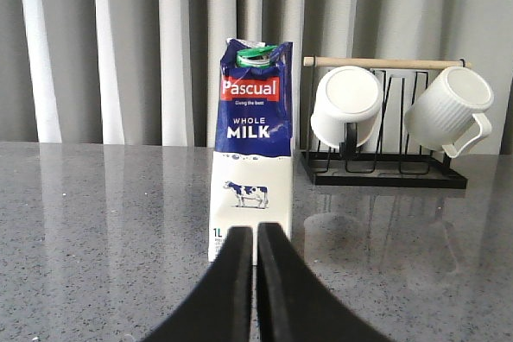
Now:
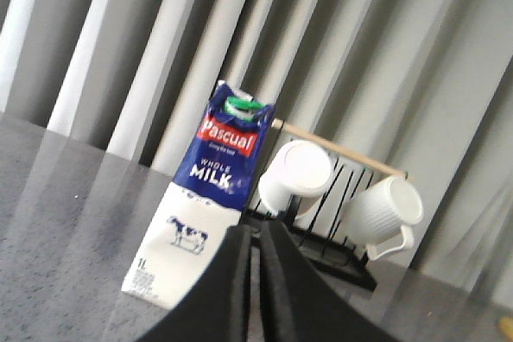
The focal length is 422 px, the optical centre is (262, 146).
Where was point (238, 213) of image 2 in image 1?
[289, 159]
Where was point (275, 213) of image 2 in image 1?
[336, 147]
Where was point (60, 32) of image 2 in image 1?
[80, 51]
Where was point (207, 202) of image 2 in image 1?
[254, 157]
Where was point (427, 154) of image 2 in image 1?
[480, 32]
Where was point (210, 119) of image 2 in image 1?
[227, 79]
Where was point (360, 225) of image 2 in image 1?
[429, 129]
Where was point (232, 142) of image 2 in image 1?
[257, 92]
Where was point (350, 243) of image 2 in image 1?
[426, 150]
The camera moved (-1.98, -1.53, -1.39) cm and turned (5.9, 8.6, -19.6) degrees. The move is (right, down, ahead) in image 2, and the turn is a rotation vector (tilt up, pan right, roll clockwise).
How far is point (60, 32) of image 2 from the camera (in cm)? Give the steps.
In image 1: (80, 51)
Lens distortion: small
Corrected for the turn = (80, 51) rotated by (-5.9, -8.6, 19.6) degrees = (45, 21)
Shift in x = 45 - 60 = -15 px
Pixels from centre = 45 - 262 = -217 px
Depth = (focal length · move right - pixels from centre · move ahead) / shift = (422 · (-1.98) - (-217) · (-1.39)) / (-15) = (-835.56 - 301.63) / (-15) = -1137.19 / (-15) = 75.8 cm
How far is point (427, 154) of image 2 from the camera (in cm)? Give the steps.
In image 1: (480, 32)
Lens distortion: small
Corrected for the turn = (480, 32) rotated by (-5.9, -8.6, 19.6) degrees = (420, 145)
Shift in y = 145 - 154 = -9 px, too small to triangulate
Depth by eye ≈ 83.4 cm
